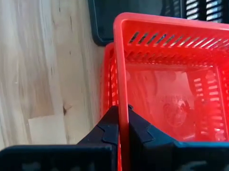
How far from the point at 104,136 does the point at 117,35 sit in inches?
2.50

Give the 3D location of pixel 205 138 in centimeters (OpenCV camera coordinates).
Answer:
(10.7, 6.2, 18.8)

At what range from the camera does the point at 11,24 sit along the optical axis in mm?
178

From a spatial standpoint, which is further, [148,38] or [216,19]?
[216,19]

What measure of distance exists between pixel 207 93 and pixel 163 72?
64 millimetres

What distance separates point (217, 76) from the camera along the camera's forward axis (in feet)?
0.665

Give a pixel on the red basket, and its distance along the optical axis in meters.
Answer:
(173,85), 0.186 meters

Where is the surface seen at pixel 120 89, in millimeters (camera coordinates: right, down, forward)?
(3, 2, 89)

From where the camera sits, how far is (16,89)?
18.6cm

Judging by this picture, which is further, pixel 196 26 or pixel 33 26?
pixel 33 26

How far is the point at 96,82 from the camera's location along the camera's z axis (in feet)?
0.750

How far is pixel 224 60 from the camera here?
19.2cm

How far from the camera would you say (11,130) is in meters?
0.188

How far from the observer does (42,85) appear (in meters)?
0.198

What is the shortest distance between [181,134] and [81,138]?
0.135 m

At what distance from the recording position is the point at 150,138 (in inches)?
2.50

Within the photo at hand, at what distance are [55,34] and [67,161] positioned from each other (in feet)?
0.644

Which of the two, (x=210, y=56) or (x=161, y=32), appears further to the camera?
(x=210, y=56)
